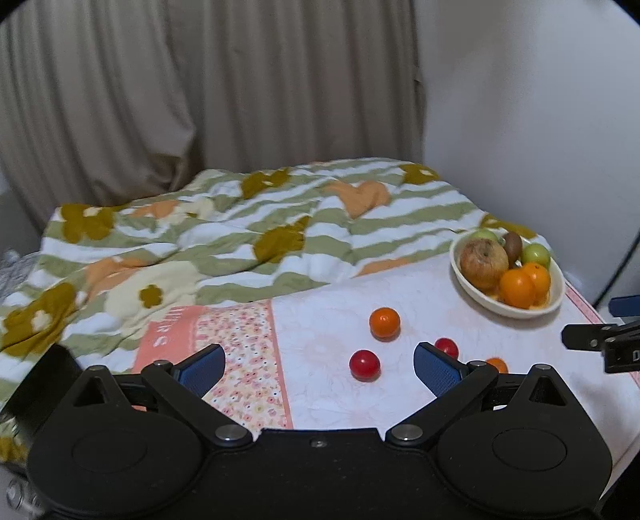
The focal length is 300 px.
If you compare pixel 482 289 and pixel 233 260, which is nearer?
pixel 482 289

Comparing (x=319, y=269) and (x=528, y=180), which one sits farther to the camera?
(x=528, y=180)

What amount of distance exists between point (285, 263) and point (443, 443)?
0.673 meters

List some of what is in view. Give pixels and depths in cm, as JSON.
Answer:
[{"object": "red fruit", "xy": [364, 363], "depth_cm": 30.4}, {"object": "cream bowl", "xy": [515, 312], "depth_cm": 31.9}]

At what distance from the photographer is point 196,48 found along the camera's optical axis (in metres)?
0.913

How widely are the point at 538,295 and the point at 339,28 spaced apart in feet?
4.442

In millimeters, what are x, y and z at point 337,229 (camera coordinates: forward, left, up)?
(818, -48, 136)

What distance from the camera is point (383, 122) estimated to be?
4.569 ft

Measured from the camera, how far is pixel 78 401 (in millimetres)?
64

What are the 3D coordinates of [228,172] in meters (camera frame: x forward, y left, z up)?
(1.271, 0.421, 0.491)

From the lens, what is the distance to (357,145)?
144.3cm

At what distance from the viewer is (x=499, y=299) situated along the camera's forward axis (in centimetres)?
36.1

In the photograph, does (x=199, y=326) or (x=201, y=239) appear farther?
(x=201, y=239)

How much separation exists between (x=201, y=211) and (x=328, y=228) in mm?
512

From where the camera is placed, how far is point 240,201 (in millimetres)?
1074

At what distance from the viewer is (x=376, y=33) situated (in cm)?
104.5

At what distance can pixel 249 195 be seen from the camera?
1.099m

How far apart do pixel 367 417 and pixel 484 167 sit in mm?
1117
